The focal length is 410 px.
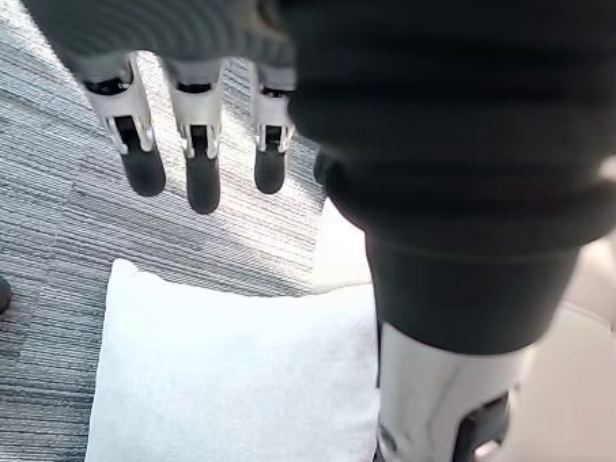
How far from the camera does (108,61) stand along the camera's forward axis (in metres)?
0.101

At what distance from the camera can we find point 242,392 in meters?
0.398

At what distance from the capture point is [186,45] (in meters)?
0.074

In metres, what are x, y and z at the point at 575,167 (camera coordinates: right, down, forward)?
(0.033, -0.008, 0.056)

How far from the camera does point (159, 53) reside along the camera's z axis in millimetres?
79

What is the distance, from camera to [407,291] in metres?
0.067

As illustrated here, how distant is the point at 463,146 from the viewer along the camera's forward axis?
0.055m

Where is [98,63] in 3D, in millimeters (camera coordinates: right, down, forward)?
(-50, -39, 99)

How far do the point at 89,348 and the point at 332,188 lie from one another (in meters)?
0.541

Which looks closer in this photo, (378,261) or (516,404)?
(378,261)

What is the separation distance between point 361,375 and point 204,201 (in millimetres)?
288

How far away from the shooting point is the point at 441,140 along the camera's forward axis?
5.5cm

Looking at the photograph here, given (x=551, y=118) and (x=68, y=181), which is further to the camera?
(x=68, y=181)

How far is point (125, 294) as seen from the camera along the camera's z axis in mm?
501

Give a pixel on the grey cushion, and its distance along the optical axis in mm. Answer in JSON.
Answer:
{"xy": [233, 443], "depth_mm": 376}

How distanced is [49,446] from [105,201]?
32.2 centimetres

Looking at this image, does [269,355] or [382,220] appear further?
[269,355]

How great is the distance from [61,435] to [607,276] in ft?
2.326
